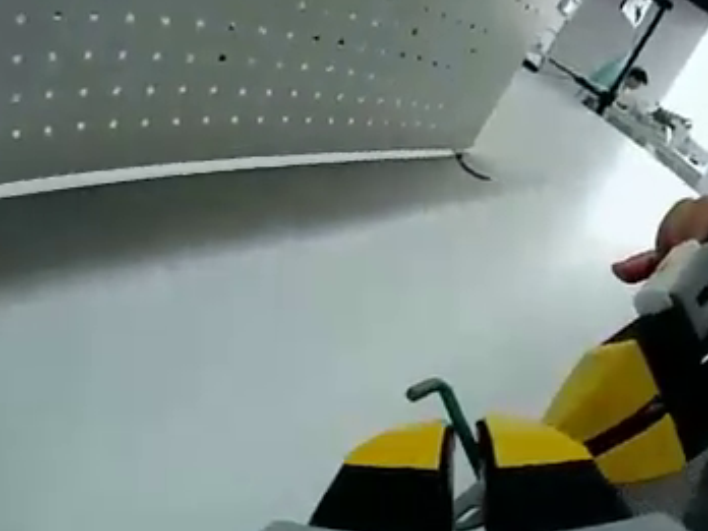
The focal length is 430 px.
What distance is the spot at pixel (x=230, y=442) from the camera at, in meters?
0.203 meters

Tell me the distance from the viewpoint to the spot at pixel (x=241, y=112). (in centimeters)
32.5 centimeters

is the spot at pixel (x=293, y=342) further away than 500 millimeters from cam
nope

